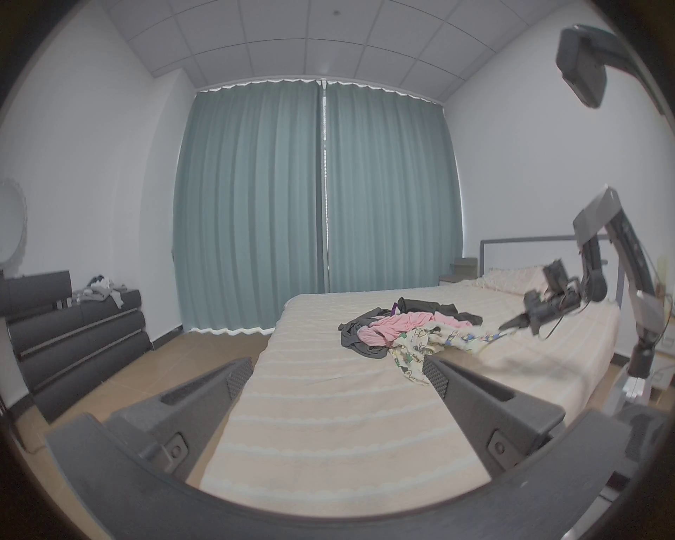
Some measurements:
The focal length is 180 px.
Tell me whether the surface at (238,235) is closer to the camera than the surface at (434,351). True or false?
false

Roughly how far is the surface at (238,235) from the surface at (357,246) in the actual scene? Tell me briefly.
Taking depth into account, the surface at (238,235) and the surface at (357,246) are 3.8 ft apart.

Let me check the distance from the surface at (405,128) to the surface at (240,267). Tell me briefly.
The surface at (405,128) and the surface at (240,267) are 8.0 ft apart.

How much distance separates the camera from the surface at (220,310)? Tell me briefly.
The distance from the camera to the surface at (220,310) is 5.4 ft.

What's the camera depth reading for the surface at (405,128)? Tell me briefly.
In this image, the depth of the surface at (405,128) is roughly 5.8 ft.

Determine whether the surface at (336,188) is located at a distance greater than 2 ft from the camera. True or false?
true

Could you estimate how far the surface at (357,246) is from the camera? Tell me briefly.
The surface at (357,246) sits 5.9 ft from the camera.

